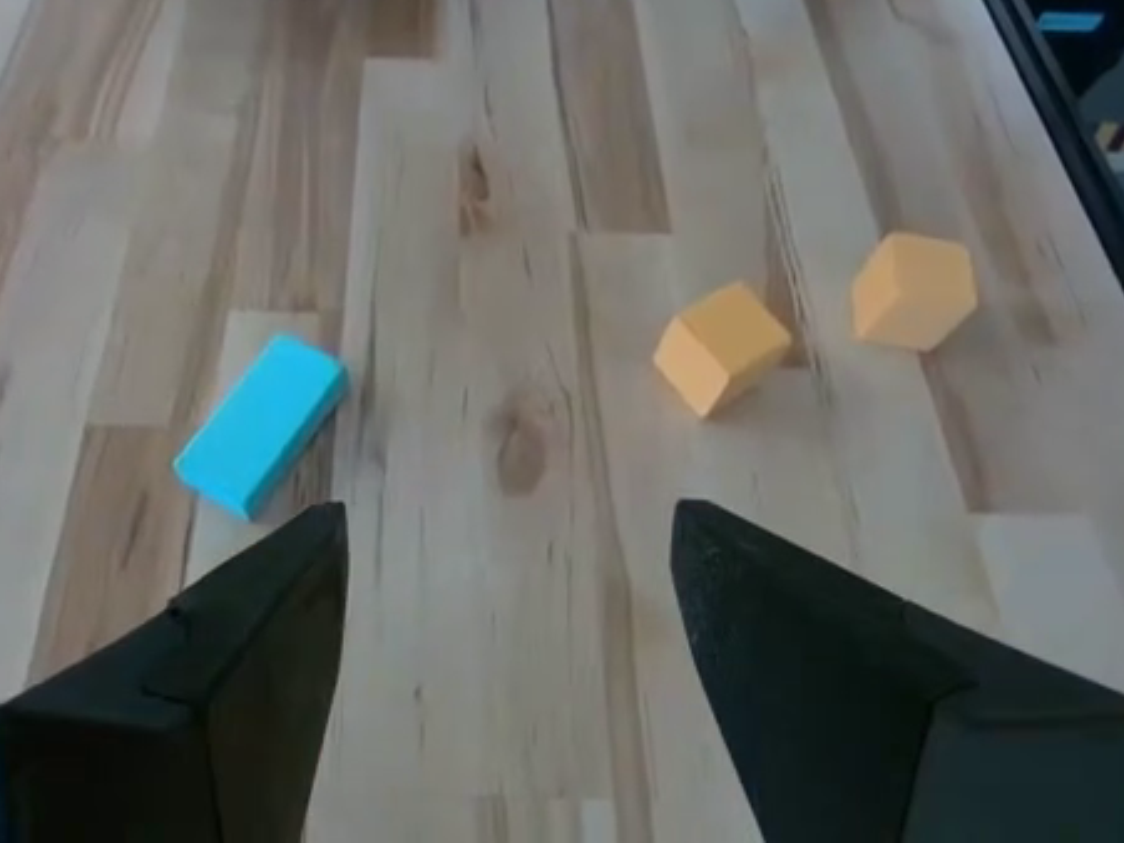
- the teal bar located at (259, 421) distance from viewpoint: 10 in
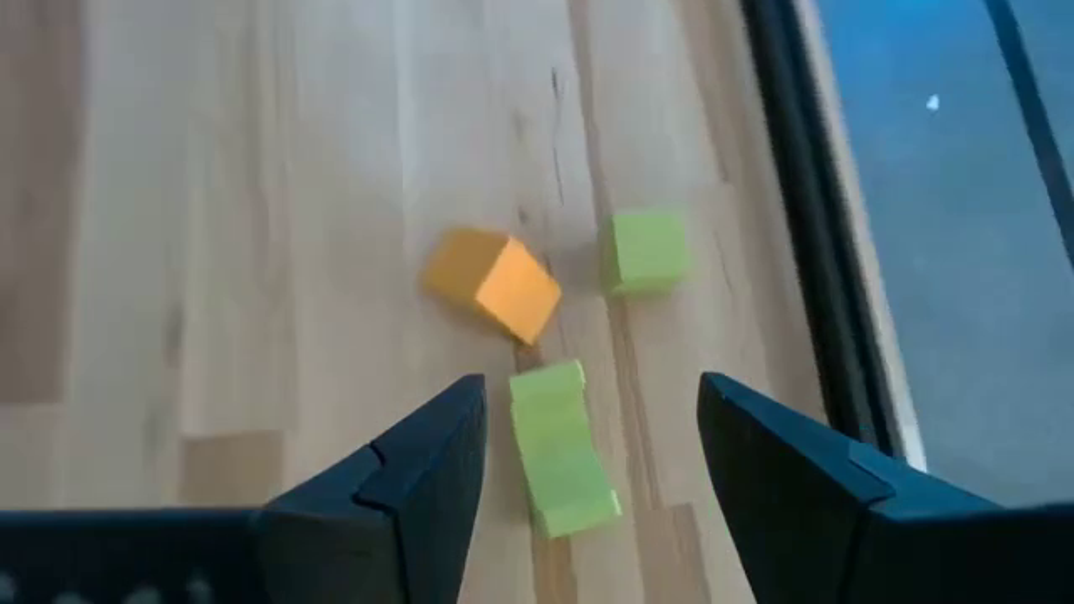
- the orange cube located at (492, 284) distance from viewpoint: 8 in
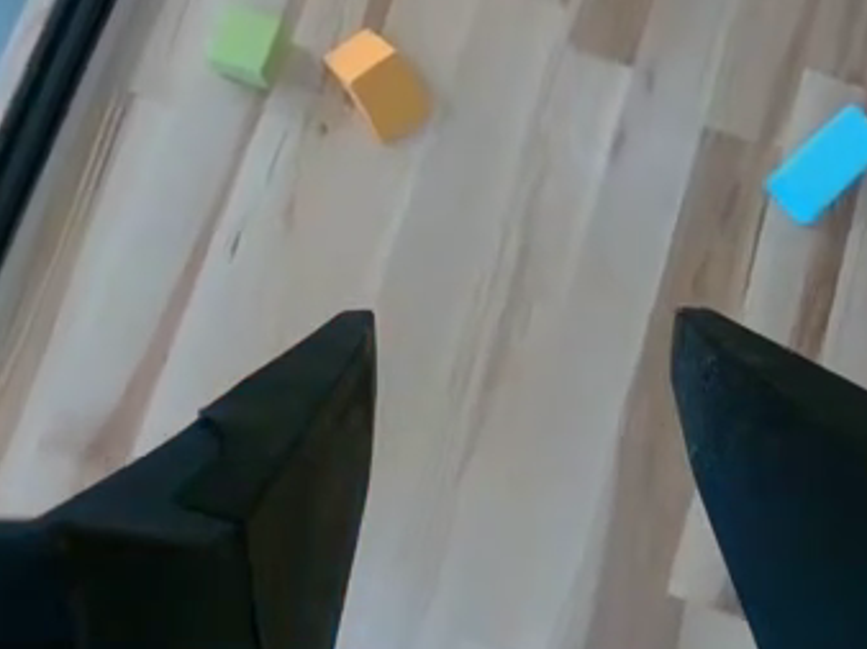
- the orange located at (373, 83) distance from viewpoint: 16 in
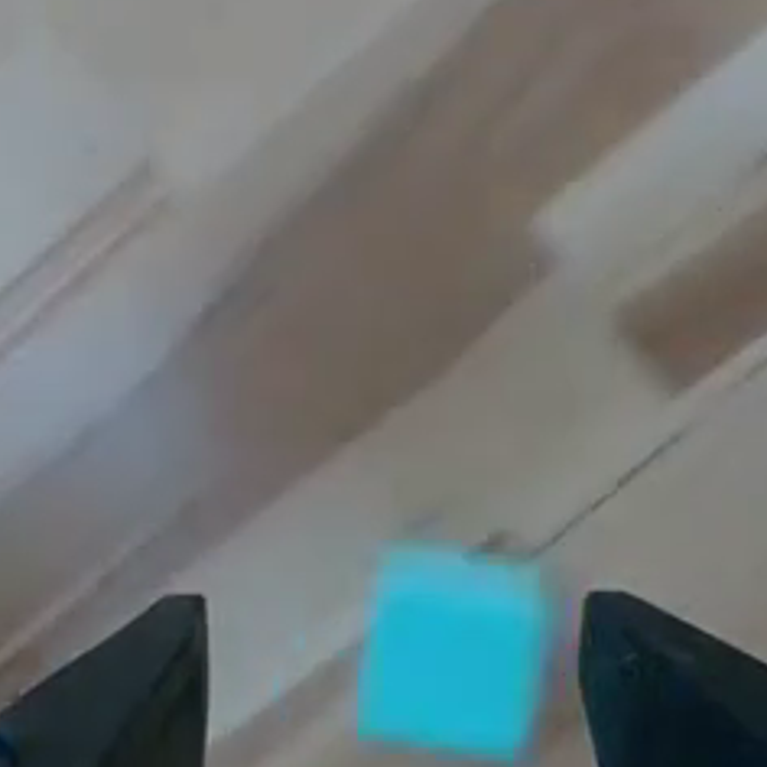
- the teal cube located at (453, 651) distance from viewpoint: 7 in
